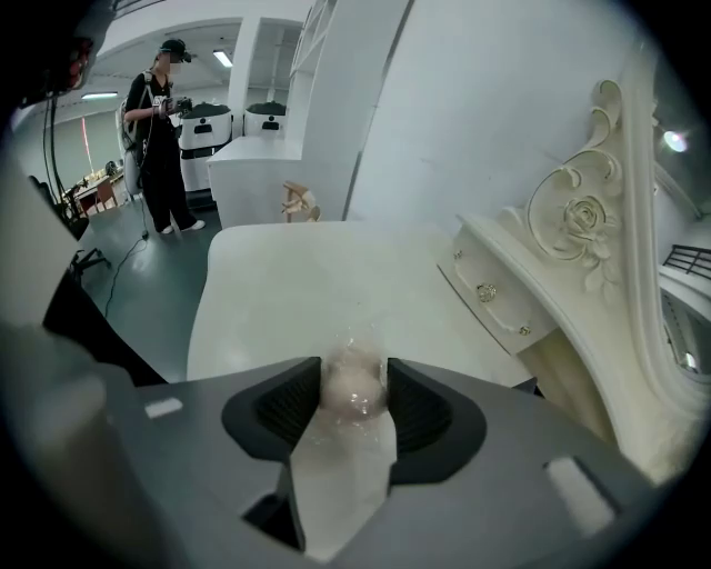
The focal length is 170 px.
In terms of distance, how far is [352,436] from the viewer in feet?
0.338

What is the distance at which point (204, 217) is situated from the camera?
1444 millimetres

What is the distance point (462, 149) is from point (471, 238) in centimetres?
27.8

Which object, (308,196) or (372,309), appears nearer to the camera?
(372,309)

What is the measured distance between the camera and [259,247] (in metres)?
0.203

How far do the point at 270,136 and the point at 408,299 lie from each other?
1.742 meters

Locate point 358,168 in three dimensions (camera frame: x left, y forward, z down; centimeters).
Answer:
(-1.6, 74.3, -57.3)

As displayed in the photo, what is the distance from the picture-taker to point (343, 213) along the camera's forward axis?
3.036 ft

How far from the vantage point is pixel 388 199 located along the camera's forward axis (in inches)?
22.90

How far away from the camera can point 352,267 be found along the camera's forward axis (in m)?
0.221

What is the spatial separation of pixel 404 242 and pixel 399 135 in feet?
1.541

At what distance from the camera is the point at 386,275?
0.228 meters

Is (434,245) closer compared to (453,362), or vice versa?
(453,362)

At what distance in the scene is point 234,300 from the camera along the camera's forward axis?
0.150 metres

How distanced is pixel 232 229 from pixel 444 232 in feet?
1.440

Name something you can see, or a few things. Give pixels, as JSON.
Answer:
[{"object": "person", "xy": [162, 133]}]

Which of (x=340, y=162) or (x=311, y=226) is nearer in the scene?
(x=311, y=226)

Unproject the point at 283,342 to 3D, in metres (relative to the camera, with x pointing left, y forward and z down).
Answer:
(0.064, 0.139, 0.053)
